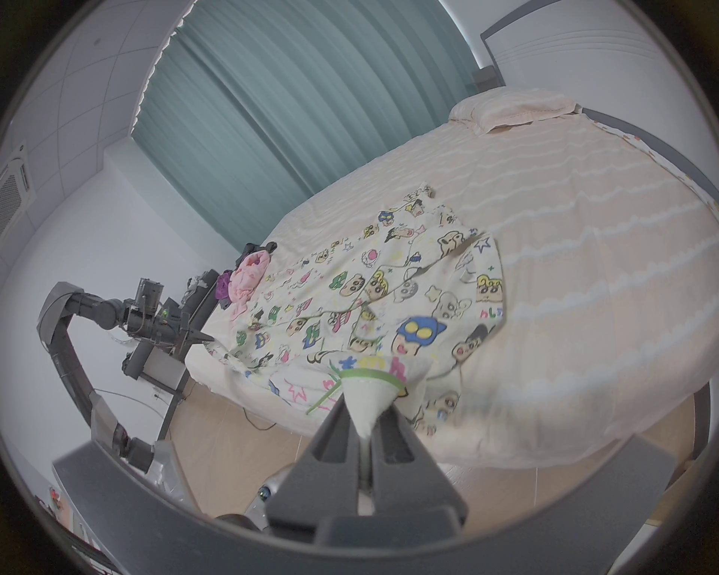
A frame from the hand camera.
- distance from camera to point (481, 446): 0.126 meters
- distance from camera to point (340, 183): 1.184 meters
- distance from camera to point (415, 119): 1.142 meters
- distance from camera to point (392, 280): 0.291 meters
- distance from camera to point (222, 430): 0.931 meters
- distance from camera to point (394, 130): 1.234 meters
